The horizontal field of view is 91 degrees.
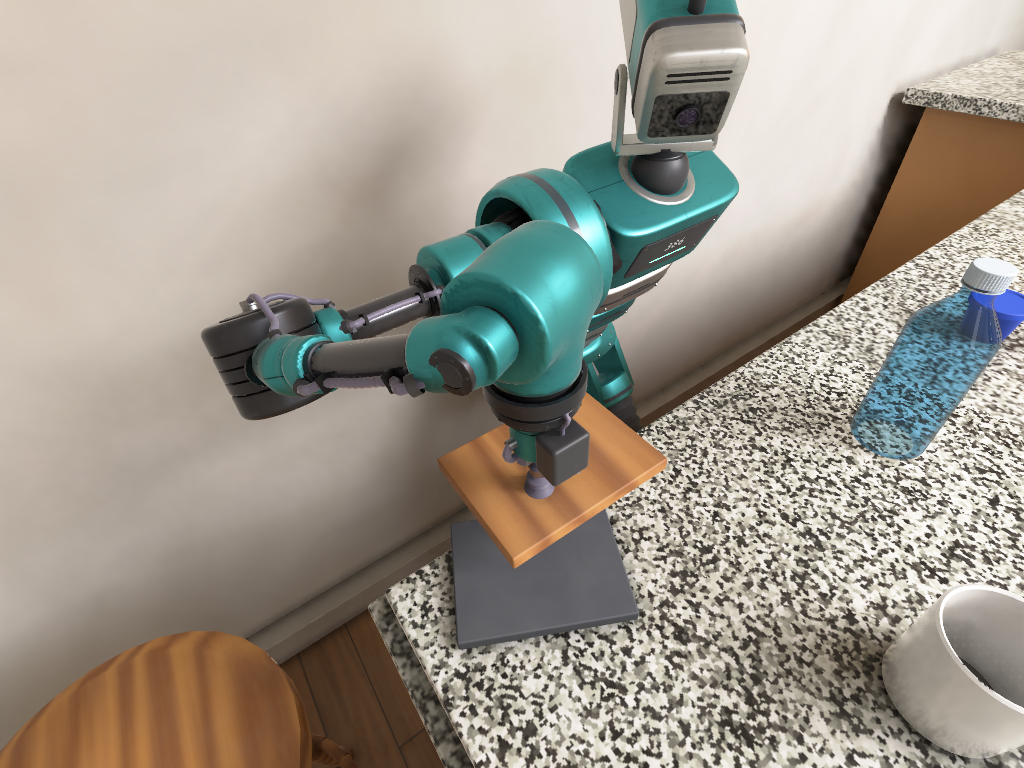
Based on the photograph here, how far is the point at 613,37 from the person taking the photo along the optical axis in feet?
3.185

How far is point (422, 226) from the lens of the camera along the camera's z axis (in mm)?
951

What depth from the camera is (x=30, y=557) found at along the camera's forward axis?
0.858 metres

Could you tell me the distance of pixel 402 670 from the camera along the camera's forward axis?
46.7 centimetres

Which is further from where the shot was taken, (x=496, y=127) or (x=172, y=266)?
(x=496, y=127)

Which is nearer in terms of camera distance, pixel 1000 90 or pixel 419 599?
pixel 419 599

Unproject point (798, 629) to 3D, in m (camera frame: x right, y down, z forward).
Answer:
(0.246, 0.211, 0.435)

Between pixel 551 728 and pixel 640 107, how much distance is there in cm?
56.6

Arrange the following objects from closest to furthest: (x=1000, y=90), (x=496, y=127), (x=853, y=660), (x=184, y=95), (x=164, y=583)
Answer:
(x=853, y=660)
(x=184, y=95)
(x=496, y=127)
(x=164, y=583)
(x=1000, y=90)

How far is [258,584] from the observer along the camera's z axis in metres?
1.201

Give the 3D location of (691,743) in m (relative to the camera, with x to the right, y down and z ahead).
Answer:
(0.135, 0.270, 0.380)

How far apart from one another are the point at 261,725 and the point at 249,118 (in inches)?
31.32

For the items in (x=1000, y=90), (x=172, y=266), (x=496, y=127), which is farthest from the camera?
(x=1000, y=90)

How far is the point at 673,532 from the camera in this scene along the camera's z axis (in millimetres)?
510

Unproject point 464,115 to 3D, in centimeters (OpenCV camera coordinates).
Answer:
(-8.3, -46.9, 88.4)

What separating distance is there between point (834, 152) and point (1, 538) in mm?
2302

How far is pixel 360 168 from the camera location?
83.1cm

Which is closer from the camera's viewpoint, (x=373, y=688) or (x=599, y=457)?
(x=599, y=457)

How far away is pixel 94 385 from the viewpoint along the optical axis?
77.5 centimetres

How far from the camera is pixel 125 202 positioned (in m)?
0.680

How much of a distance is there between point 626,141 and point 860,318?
45.4 cm

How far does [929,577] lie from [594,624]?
1.019 ft

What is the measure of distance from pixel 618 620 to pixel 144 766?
1.954ft
